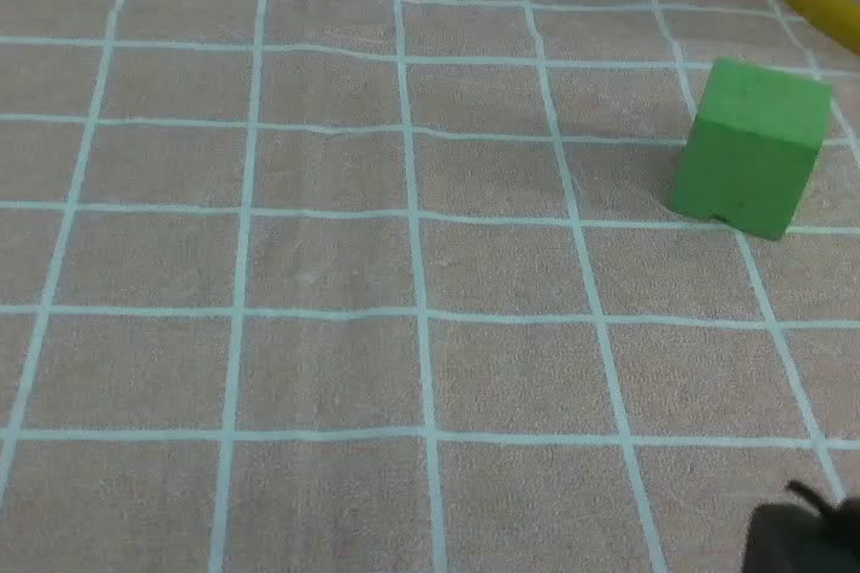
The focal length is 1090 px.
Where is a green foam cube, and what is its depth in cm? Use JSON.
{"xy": [760, 123], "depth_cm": 29.1}
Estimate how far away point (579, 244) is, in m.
0.300
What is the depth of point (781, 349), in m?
0.279
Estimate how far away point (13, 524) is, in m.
0.225
